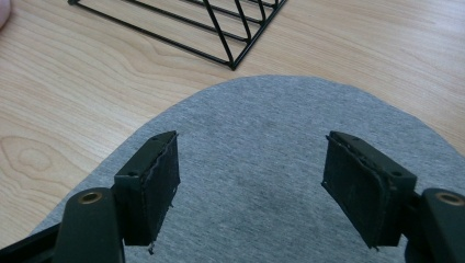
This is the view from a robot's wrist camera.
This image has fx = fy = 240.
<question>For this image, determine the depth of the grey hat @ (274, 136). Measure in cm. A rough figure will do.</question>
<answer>About 16 cm.</answer>
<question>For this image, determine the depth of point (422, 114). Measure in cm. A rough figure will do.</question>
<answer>About 18 cm.</answer>
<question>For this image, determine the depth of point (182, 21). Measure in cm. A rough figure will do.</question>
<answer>About 23 cm.</answer>
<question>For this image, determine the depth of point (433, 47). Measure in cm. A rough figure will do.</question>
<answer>About 22 cm.</answer>
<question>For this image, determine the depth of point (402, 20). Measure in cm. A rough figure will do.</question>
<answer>About 24 cm.</answer>
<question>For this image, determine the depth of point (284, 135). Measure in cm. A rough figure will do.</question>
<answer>About 16 cm.</answer>
